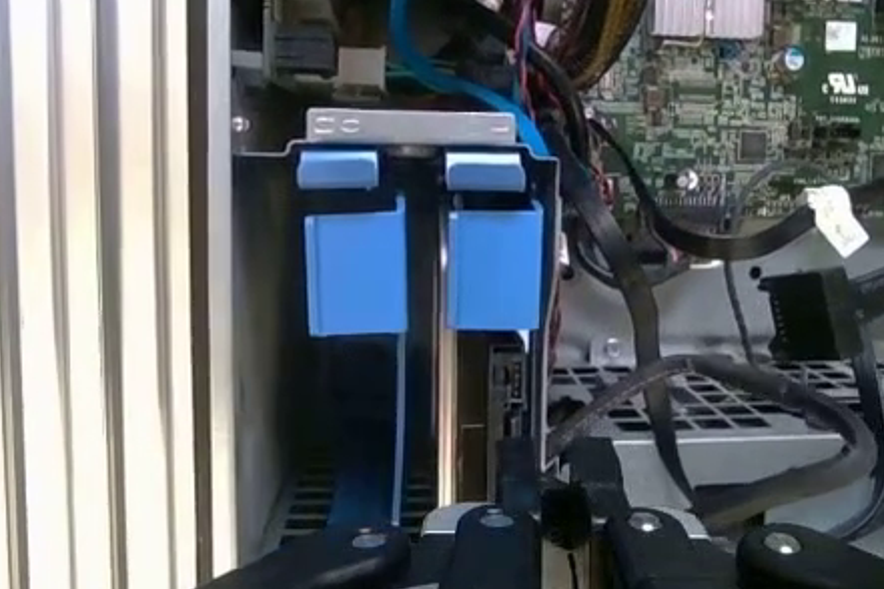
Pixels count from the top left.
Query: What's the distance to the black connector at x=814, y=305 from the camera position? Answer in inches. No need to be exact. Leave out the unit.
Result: 5
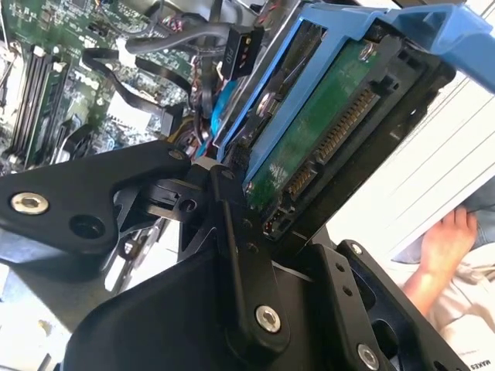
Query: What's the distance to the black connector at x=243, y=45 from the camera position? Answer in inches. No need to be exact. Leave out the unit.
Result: 5
